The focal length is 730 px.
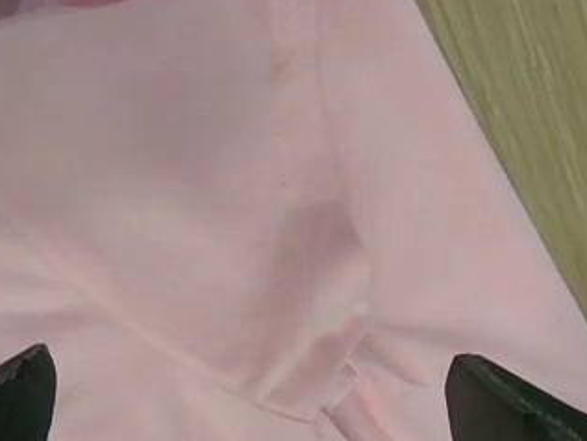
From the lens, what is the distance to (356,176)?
287 millimetres

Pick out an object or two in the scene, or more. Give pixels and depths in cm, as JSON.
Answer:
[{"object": "pink cloth", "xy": [236, 260], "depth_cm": 27.0}]

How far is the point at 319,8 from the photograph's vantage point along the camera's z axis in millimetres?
262

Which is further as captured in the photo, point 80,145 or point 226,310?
point 226,310

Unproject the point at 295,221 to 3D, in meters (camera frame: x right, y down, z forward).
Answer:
(0.001, 0.001, 0.278)

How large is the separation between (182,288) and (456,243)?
0.127 meters

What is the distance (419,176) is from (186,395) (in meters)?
0.129

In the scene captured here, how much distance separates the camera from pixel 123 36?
0.759 feet

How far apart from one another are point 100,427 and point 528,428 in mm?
192

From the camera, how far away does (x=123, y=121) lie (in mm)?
238

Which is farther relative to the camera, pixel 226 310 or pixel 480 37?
pixel 480 37

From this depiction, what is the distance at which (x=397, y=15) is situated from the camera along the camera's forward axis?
0.278 m

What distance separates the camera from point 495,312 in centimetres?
34.6

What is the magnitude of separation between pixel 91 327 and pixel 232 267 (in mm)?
56

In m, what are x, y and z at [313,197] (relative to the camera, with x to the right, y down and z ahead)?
(0.008, -0.008, 0.280)

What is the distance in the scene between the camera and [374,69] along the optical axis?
0.914 ft

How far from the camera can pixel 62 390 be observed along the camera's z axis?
24.9 cm

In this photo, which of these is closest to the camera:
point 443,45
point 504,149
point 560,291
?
point 443,45
